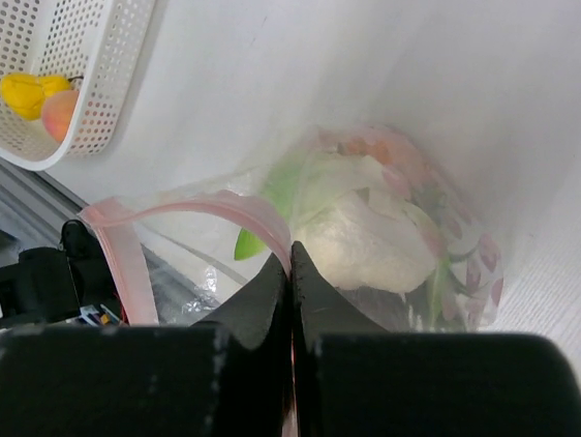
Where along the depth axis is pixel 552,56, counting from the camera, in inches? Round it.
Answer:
14
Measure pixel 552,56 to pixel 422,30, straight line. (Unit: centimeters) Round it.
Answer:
12
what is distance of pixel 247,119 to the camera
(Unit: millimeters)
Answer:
480
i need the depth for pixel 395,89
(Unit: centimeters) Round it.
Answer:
41
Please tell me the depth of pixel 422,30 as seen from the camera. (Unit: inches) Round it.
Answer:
16
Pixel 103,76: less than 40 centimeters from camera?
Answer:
No
